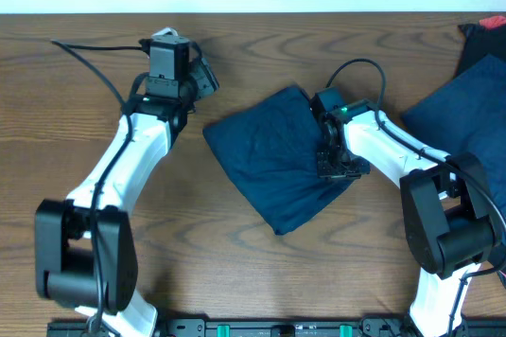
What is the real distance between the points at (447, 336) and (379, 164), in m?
0.299
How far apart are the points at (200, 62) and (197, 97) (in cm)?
6.4
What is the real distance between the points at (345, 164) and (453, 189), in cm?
27.7
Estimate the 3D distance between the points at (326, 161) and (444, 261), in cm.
38.5
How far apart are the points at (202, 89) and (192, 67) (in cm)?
4.2
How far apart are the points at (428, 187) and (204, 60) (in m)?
0.457
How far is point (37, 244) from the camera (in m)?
0.450
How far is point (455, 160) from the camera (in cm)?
50.9
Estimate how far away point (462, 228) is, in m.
0.504
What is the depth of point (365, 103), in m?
0.696
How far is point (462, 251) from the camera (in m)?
0.501
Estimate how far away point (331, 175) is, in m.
0.845
